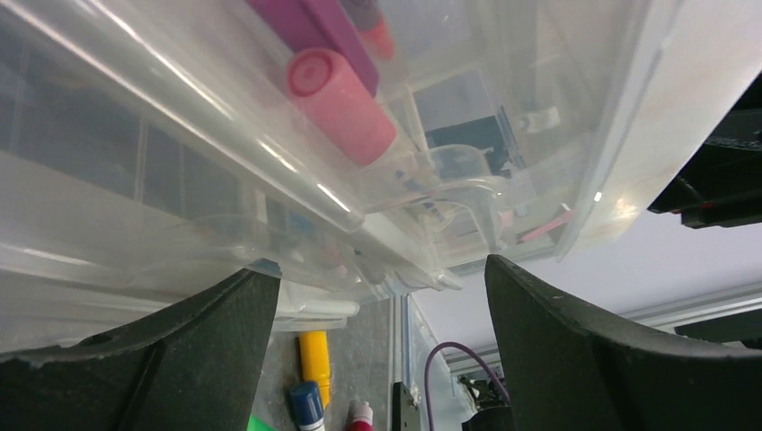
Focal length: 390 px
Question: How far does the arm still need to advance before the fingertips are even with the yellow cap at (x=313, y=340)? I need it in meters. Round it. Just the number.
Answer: 0.04

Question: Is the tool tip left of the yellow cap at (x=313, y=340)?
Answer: no

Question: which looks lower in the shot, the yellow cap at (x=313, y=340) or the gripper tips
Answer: the yellow cap at (x=313, y=340)

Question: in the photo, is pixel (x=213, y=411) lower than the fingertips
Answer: yes

